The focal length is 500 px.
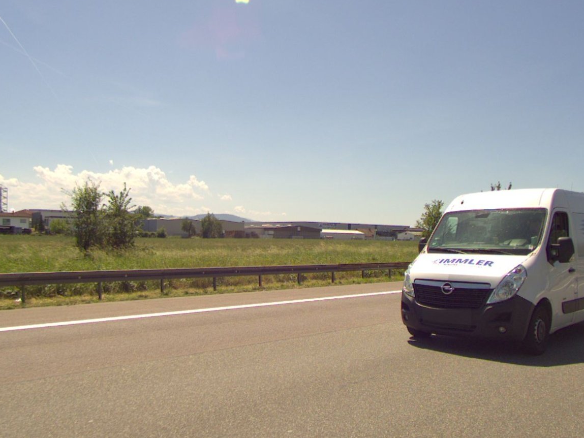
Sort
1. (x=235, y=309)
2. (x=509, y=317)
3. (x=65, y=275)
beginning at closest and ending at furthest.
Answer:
(x=509, y=317) < (x=235, y=309) < (x=65, y=275)

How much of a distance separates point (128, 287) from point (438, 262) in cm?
1086

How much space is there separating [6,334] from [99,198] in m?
13.2

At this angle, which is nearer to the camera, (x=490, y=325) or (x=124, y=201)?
(x=490, y=325)

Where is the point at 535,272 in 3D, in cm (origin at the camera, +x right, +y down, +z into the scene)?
(334, 72, 729)

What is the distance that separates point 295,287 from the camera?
57.1 ft

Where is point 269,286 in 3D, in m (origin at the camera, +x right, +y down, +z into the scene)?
(-0.78, 2.22, 17.09)

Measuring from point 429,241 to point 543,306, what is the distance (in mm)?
2386

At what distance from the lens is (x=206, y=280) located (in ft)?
58.9

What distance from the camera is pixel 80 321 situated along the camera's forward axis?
363 inches

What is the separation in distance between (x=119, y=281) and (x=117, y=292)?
2.54 feet

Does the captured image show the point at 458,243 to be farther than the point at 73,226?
No

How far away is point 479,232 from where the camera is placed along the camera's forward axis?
942 centimetres

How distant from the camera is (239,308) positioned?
1151 centimetres

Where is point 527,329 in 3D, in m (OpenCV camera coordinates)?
(3.18, 1.45, 7.15)

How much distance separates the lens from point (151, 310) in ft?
35.7

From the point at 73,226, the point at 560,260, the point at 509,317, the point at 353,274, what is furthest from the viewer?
the point at 353,274

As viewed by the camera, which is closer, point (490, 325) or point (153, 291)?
point (490, 325)

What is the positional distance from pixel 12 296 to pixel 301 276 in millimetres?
11542

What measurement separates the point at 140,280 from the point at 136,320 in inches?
270

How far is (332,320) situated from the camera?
9.94 metres

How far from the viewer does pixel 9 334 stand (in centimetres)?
774

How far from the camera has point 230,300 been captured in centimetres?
1313
